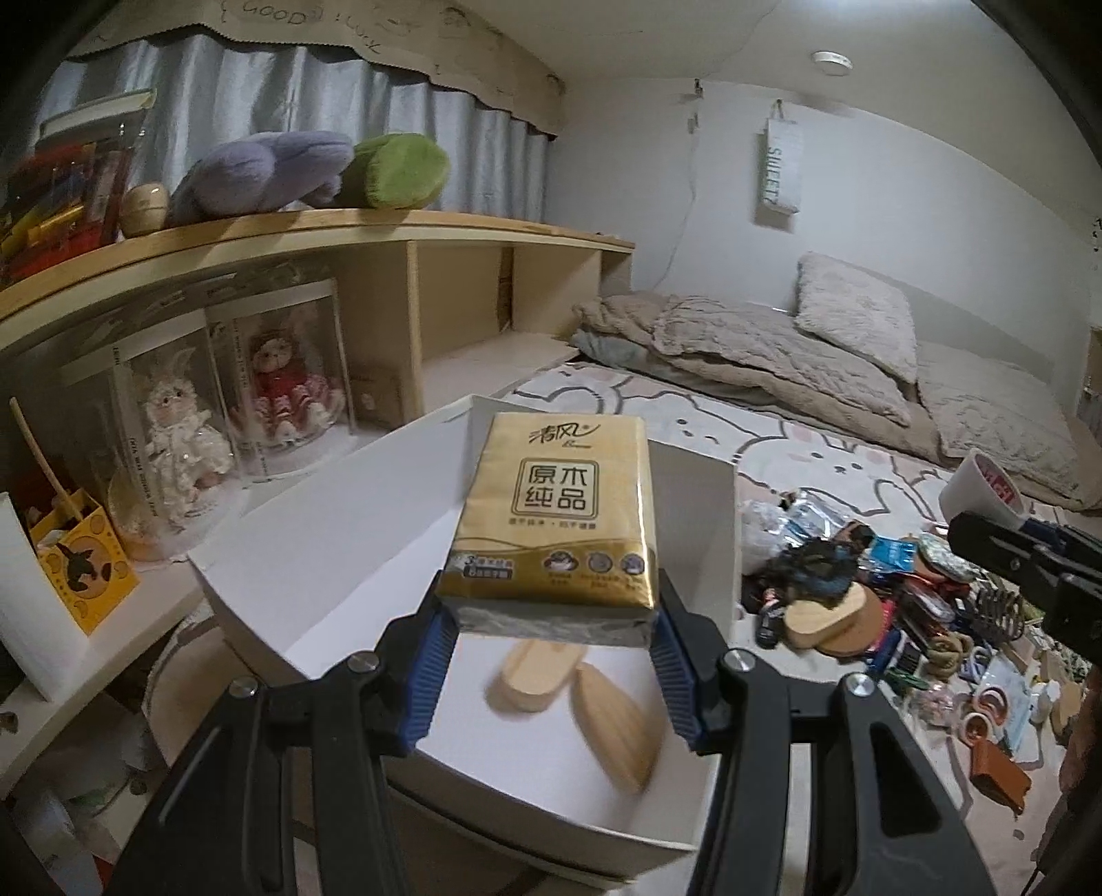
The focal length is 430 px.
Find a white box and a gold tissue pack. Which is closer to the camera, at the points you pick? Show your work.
White box: pixel (308, 579), depth ≈ 26.1 cm
Gold tissue pack: pixel (552, 555), depth ≈ 10.2 cm
Comparison: 10.2 < 26.1
Closer: gold tissue pack
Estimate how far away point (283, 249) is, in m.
0.275
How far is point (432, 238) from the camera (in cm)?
44.0
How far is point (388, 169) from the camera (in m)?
0.322
